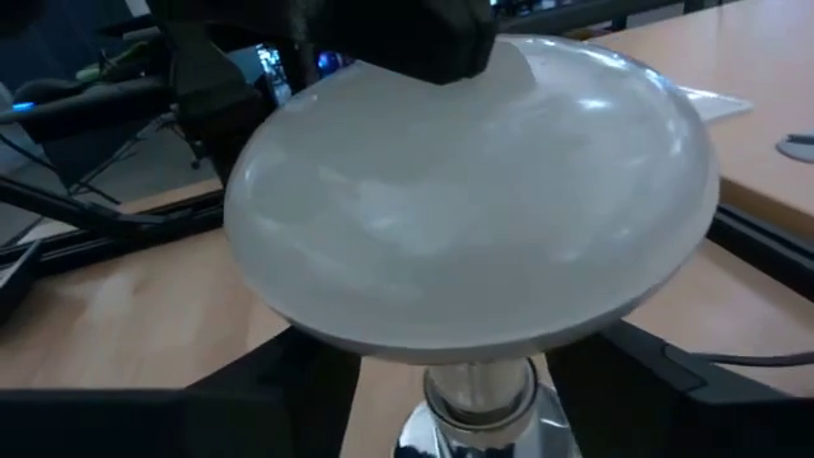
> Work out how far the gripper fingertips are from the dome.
The dome lies roughly 2.0 inches from the fingertips.
